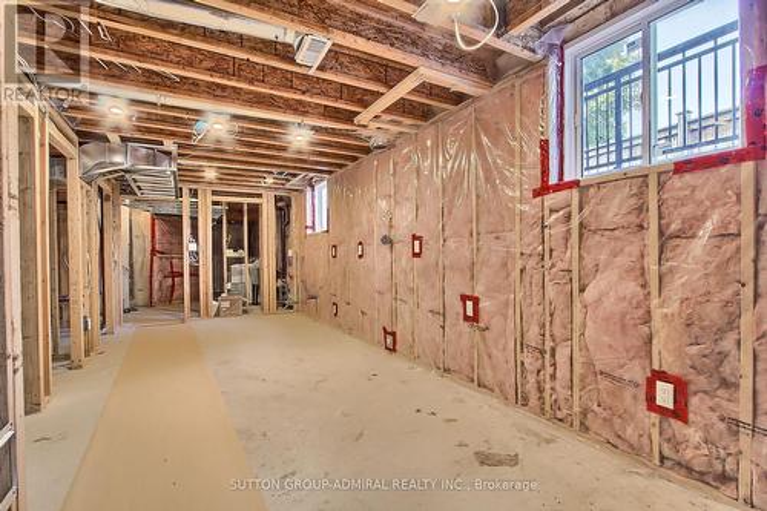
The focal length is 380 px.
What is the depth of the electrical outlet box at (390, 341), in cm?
435.9
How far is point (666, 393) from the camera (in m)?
1.91
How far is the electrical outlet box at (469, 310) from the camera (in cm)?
316.4
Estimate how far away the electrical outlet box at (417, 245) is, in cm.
384.0
